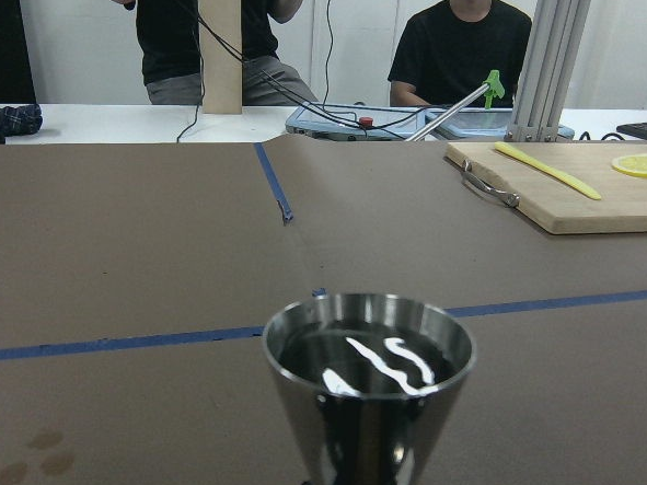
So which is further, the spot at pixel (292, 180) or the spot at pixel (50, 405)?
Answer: the spot at pixel (292, 180)
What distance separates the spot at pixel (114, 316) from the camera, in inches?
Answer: 12.5 in
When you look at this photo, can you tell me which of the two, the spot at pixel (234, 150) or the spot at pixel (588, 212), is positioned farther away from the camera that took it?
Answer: the spot at pixel (234, 150)
